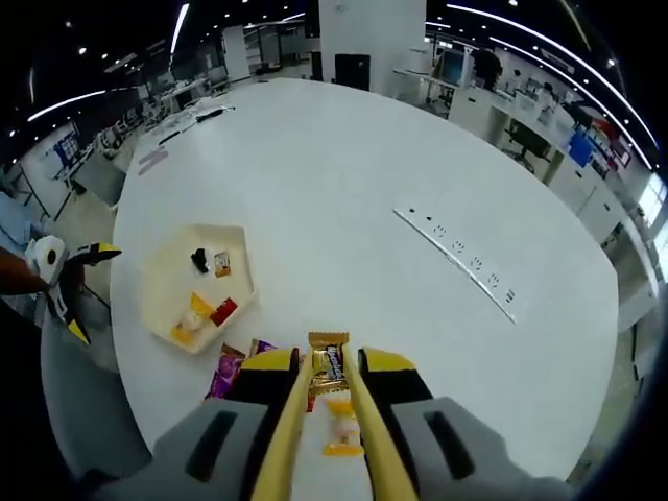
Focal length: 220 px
**Question:** camera distance: the spot at pixel (430, 162) less than the spot at pixel (293, 116)?
**Answer:** yes

**Question:** camera distance: the spot at pixel (268, 246) less than the spot at pixel (210, 387)?
**Answer:** no

**Question:** camera distance: the spot at pixel (438, 97) less than the spot at pixel (480, 219)?
**Answer:** no

**Question:** Depth reading at the spot at pixel (197, 253) in centimeters? Leave out the unit.
**Answer:** 31.5

